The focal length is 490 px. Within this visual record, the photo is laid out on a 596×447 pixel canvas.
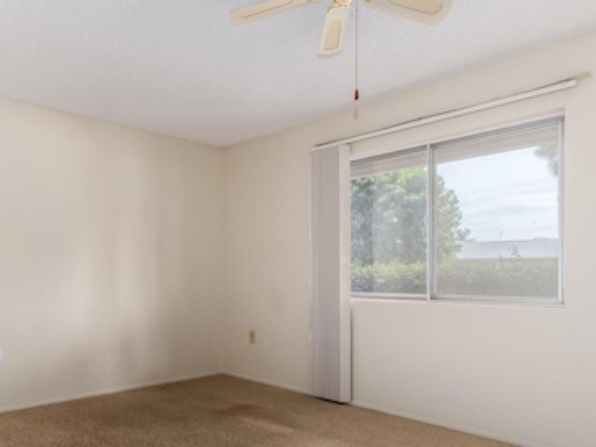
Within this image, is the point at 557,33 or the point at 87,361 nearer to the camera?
the point at 557,33

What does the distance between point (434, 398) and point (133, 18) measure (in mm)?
2931

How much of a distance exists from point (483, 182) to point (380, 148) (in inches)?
31.6

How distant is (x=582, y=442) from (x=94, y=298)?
3.52 metres

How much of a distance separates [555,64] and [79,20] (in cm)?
261

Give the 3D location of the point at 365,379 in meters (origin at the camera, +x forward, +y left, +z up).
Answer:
(3.68, -0.51, -1.20)

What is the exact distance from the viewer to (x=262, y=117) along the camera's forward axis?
413 centimetres

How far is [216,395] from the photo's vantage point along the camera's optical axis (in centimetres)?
389

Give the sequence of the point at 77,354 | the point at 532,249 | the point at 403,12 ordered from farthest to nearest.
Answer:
the point at 77,354, the point at 532,249, the point at 403,12

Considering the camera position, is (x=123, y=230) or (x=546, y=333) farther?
(x=123, y=230)

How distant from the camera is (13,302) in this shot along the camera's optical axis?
135 inches

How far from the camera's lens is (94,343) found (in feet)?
12.7

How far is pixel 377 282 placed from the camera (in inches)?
151

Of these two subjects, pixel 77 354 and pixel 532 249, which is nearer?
pixel 532 249

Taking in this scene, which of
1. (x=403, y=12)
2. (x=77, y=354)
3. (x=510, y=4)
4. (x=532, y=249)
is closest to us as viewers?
(x=403, y=12)

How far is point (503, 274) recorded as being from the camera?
3183 millimetres

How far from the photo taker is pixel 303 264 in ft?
13.8

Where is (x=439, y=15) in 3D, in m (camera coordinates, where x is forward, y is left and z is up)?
(2.11, -0.56, 0.83)

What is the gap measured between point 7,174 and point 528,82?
3551 millimetres

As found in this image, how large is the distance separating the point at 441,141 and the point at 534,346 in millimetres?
1480

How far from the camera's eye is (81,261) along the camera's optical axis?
12.6ft

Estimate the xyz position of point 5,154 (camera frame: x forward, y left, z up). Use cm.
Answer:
(350, 216, 50)

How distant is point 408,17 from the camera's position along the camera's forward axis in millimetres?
2188
